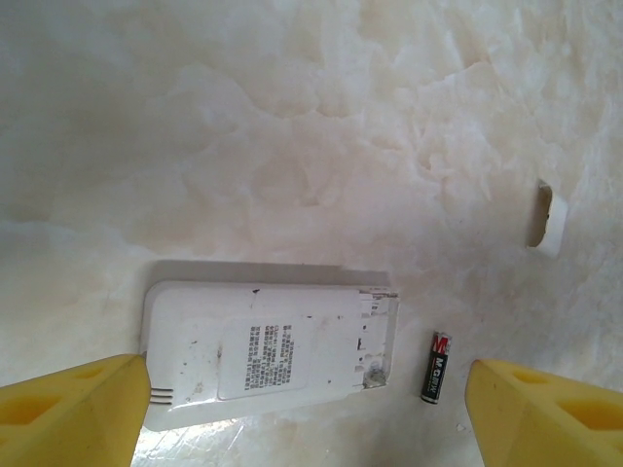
> Which direction, left or right, should a viewer glance to move from the remote control over to the black battery at (437, 366) in this picture?
right
> Dragging both straight at the camera, does the black battery at (437, 366) reach it before the remote control?
no
> A tray lid slides in from the camera's right side. Which is hidden first: the black battery at (437, 366) or the remote control?
the black battery
> If a depth map placed the black battery at (437, 366) at the distance where the remote control really is, would the mapped distance for the black battery at (437, 366) be too low or too high?
too low
